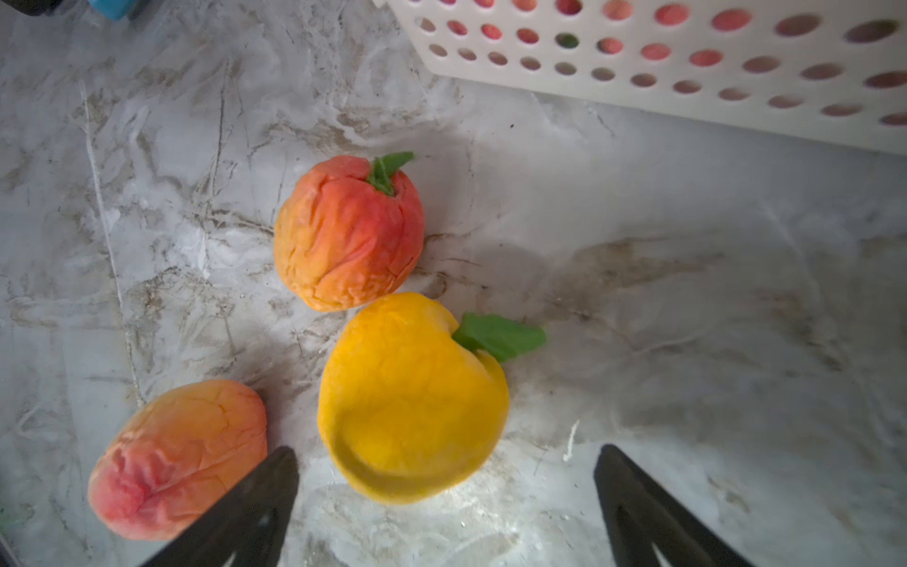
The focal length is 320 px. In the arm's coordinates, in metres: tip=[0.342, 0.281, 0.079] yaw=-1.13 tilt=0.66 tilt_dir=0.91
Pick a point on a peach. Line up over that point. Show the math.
Peach: pixel (187, 447)
Where the gripper would land: (453, 457)
Gap right in the picture: about -0.126 m
Gap up in the picture: about -0.014 m (measured in the arm's xy plane; from this camera angle, the point appears above the landing spot)
Picture right, in the arm's axes = (cos(yaw), sin(yaw)) = (cos(-1.13), sin(-1.13)) = (0.427, -0.904)
Picture up, in the arm's axes = (-sin(yaw), cos(yaw)) = (0.904, 0.427)
Move = gap right * picture right + gap up * picture up = -0.126 * (0.427, -0.904) + (-0.014) * (0.904, 0.427) = (-0.066, 0.108) m
New position = tip + move = (0.342, 0.281) + (-0.066, 0.108) = (0.276, 0.389) m
Distance to move = sqrt((-0.066)^2 + 0.108^2) = 0.127 m
Lined up before moving (within 0.02 m)? 0.127 >= 0.02, so no
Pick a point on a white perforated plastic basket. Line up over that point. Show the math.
White perforated plastic basket: pixel (798, 67)
Where the gripper would land: (453, 457)
Gap right in the picture: about 0.099 m
Gap up in the picture: about 0.109 m
Picture right, in the arm's axes = (cos(yaw), sin(yaw)) = (cos(-1.13), sin(-1.13)) = (0.427, -0.904)
Picture up, in the arm's axes = (-sin(yaw), cos(yaw)) = (0.904, 0.427)
Move = gap right * picture right + gap up * picture up = 0.099 * (0.427, -0.904) + 0.109 * (0.904, 0.427) = (0.141, -0.043) m
New position = tip + move = (0.342, 0.281) + (0.141, -0.043) = (0.483, 0.238) m
Distance to move = sqrt(0.141^2 + (-0.043)^2) = 0.147 m
Lined up before moving (within 0.02 m)? 0.147 >= 0.02, so no
